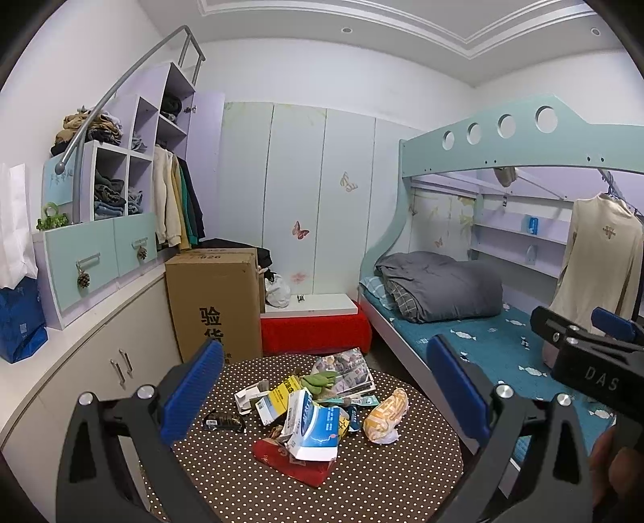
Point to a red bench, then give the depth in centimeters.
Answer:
(316, 332), 164.4 centimeters

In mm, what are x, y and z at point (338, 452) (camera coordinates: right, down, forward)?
(25, 311, 335)

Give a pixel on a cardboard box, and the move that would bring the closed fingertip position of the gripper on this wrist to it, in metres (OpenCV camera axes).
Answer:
(213, 298), offset (-0.526, 0.106, 0.965)

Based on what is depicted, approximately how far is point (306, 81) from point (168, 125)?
1.099 meters

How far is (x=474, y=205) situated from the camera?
2.039m

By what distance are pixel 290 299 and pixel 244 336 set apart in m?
0.675

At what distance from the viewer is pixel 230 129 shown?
1.518 m

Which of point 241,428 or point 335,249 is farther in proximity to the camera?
point 335,249

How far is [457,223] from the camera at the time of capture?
2054mm

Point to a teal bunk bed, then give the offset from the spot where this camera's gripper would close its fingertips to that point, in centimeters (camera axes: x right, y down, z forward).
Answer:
[474,350], offset (80.9, 40.2, 97.0)

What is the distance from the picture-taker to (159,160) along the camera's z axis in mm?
1017

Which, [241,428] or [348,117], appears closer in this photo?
[241,428]

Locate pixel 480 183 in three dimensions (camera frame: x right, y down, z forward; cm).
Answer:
(120.3, -65.6, 153.8)

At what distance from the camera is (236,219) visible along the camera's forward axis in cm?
170.5

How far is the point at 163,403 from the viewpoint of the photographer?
61 mm

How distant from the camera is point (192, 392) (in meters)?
0.078

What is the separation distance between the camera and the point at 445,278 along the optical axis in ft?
4.932

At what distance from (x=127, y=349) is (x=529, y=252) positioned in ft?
7.989

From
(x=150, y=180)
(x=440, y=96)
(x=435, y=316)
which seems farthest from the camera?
(x=440, y=96)

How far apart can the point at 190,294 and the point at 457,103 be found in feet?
8.980

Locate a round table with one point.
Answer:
(363, 491)
